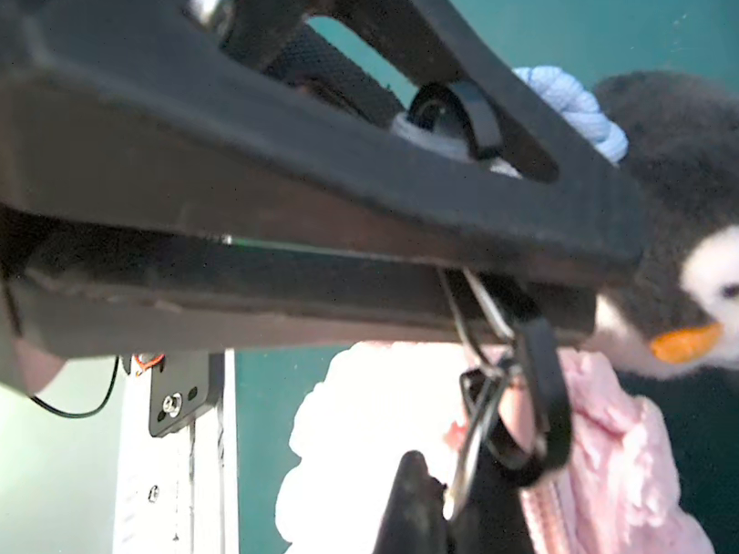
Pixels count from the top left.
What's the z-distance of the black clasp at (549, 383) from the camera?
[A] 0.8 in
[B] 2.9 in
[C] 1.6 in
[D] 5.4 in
B

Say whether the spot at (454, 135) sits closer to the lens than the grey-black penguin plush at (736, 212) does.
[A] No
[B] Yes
B

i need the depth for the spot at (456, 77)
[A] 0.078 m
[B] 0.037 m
A

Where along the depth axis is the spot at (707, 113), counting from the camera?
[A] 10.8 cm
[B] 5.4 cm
A

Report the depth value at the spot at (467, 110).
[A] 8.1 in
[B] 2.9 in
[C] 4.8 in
B

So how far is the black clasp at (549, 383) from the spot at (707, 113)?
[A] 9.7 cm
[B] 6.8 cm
B

